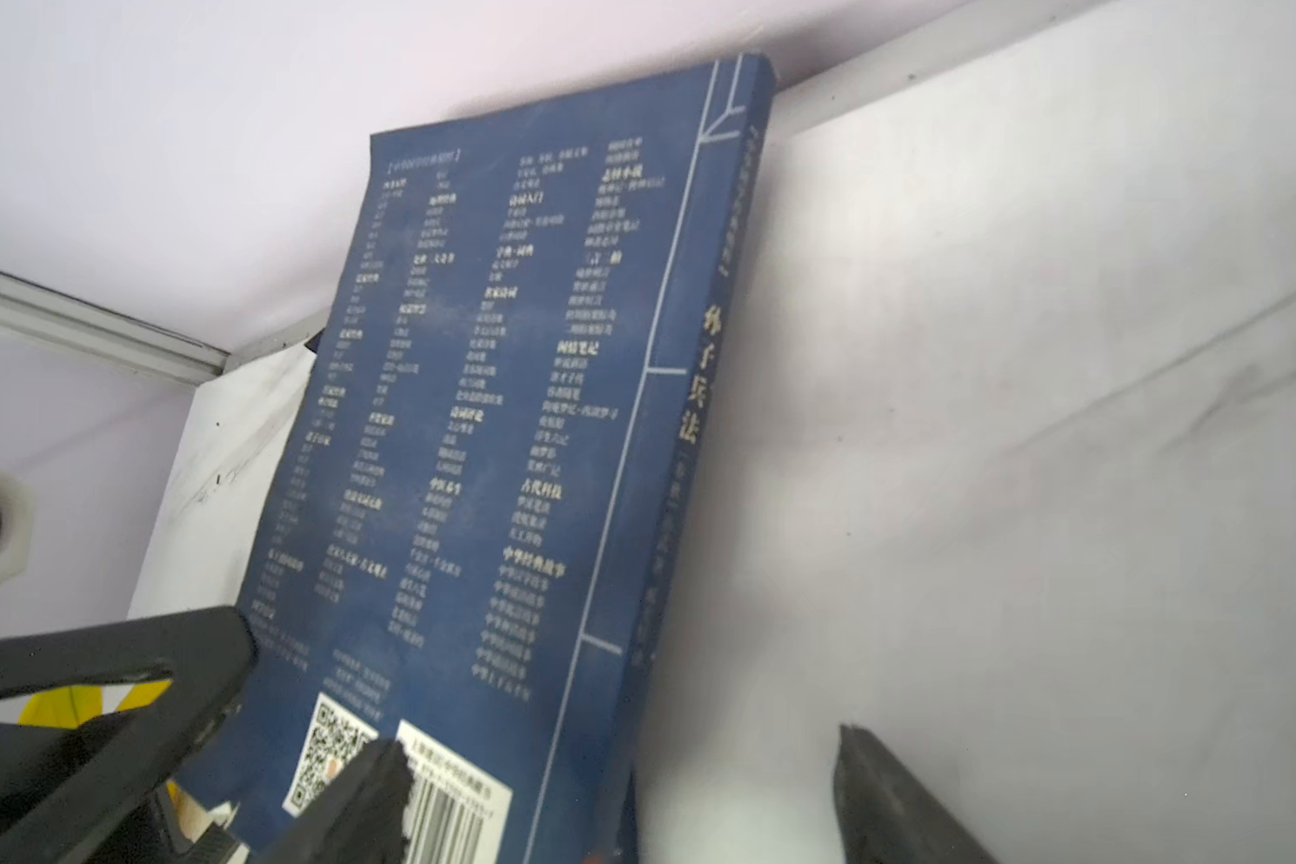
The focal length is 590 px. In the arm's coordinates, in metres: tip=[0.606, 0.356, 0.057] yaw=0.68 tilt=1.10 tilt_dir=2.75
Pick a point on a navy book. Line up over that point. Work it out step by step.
Navy book: at (458, 585)
Going straight down, the gripper lands at: (711, 755)
Offset right in the image ≈ -0.042 m
Offset up in the image ≈ 0.032 m
Image right, in the arm's axes = (cos(yaw), sin(yaw)) = (cos(0.68), sin(0.68)) = (0.778, 0.629)
Image up, in the arm's axes = (-sin(yaw), cos(yaw)) = (-0.629, 0.778)
Move = offset right × image right + offset up × image up = -0.042 × (0.778, 0.629) + 0.032 × (-0.629, 0.778) = (-0.053, -0.002) m
New position = tip + move = (0.606, 0.356) + (-0.053, -0.002) = (0.553, 0.354) m
Distance to move = √((-0.053)² + (-0.002)²) = 0.053 m
Lined up before moving (within 0.02 m)? 0.053 ≥ 0.02, so no
